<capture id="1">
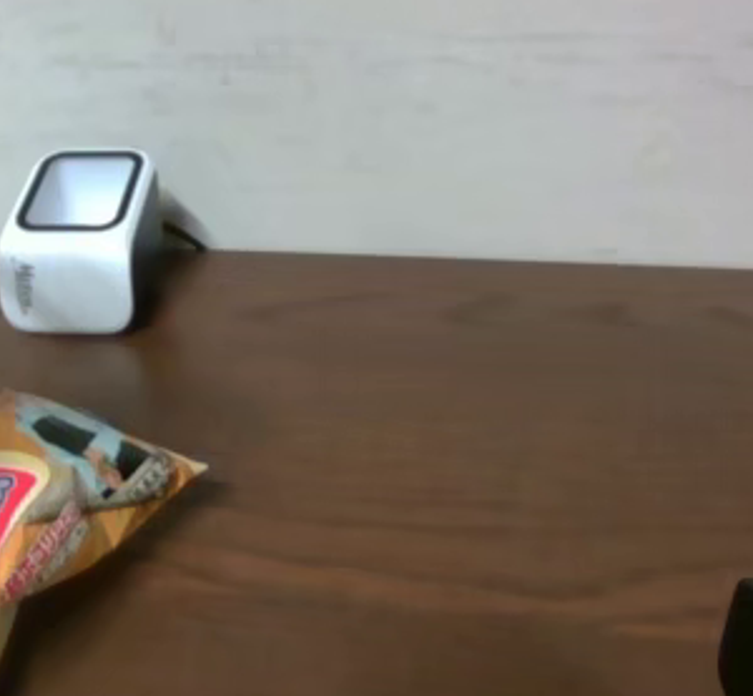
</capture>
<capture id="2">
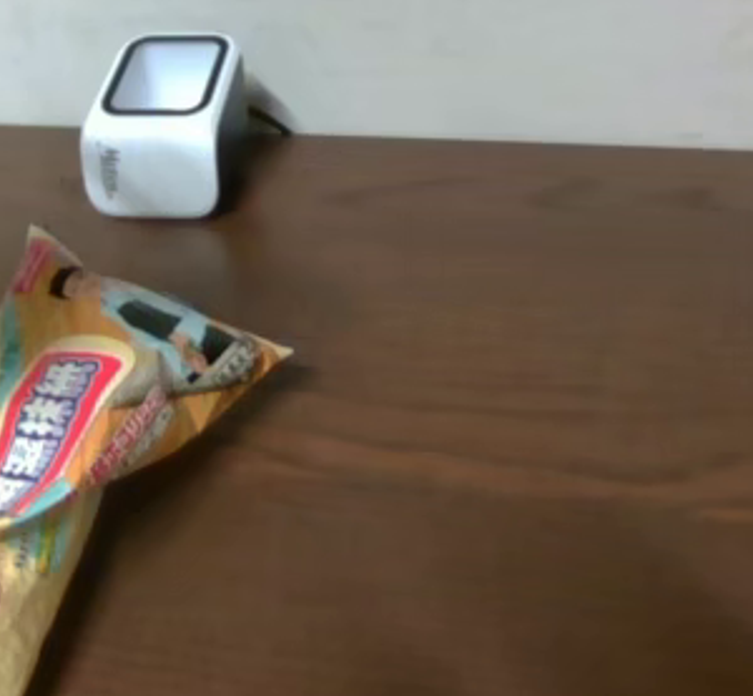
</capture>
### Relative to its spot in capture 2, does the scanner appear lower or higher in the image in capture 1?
lower

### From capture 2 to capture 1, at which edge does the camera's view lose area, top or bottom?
bottom

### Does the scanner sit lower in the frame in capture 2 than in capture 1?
no

